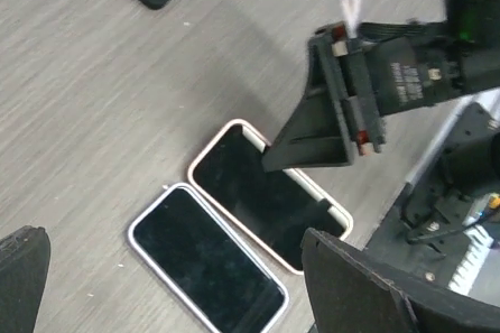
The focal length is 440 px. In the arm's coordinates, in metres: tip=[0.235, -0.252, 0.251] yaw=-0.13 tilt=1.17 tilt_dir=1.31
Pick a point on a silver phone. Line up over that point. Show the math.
Silver phone: at (275, 205)
Going straight down, the gripper lands at: (99, 277)
Error right in the image ≈ 0.162 m
Error up in the image ≈ 0.070 m
Image right, in the arm's axes = (cos(yaw), sin(yaw)) = (cos(-0.13), sin(-0.13)) = (0.992, -0.130)
Image up, in the arm's axes = (-sin(yaw), cos(yaw)) = (0.130, 0.992)
Move = error right × image right + error up × image up = 0.162 × (0.992, -0.130) + 0.070 × (0.130, 0.992) = (0.170, 0.048) m
Goal = tip + move = (0.235, -0.252) + (0.170, 0.048) = (0.405, -0.204) m
Length of the move = √(0.170² + 0.048²) = 0.177 m
Already lined up (within 0.02 m)? 0.177 ≥ 0.02, so no
